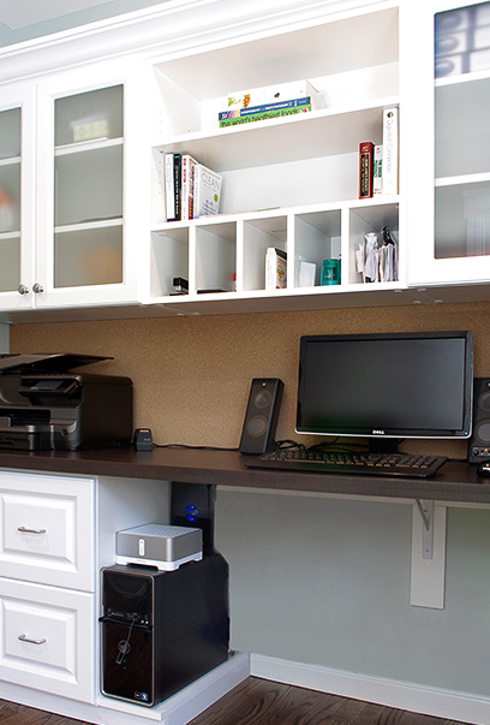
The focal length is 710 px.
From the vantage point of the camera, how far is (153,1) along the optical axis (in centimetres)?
283

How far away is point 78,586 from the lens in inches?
82.5

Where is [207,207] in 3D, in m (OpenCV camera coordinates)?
(-0.13, -0.53, 2.39)

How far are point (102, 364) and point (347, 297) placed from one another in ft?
3.63

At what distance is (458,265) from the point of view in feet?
6.12

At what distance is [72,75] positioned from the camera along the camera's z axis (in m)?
2.47

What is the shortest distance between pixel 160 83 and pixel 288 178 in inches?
21.3

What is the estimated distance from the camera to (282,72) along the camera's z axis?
2369 mm

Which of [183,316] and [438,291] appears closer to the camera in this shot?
[438,291]

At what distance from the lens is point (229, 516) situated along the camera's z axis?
2522 millimetres

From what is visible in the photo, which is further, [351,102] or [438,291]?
[351,102]

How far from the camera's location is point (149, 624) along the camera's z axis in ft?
6.64

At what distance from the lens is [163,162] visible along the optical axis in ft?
7.78

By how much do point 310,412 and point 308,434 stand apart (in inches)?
4.6

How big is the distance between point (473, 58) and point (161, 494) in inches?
66.0

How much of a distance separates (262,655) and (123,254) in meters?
1.46

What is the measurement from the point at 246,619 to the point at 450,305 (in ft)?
4.21

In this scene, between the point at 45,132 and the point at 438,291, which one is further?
the point at 45,132

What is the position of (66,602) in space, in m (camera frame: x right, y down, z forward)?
(-0.53, 0.72, 2.11)

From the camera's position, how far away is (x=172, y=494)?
2562 mm

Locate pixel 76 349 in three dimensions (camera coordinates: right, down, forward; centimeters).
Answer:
(-69, -5, 287)
